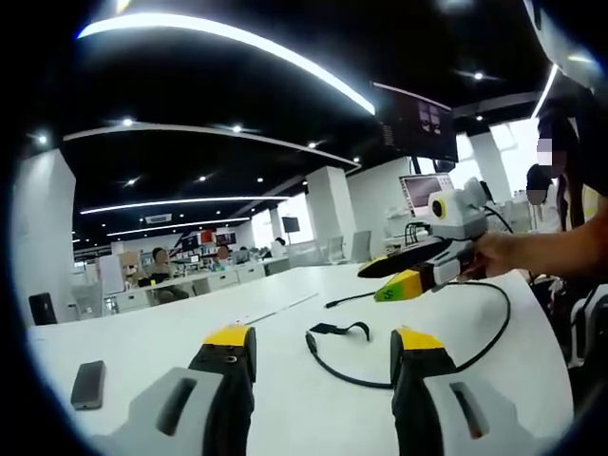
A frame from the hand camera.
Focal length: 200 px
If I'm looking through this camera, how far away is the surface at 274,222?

Approximately 602.7 cm.

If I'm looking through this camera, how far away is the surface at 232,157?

Approximately 358.3 cm.

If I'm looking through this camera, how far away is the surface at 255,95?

Approximately 216.6 cm.

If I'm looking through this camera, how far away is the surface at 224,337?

Approximately 8.1 cm.

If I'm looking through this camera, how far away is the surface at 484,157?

Approximately 317.2 cm.

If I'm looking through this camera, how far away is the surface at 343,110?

Approximately 291.4 cm.

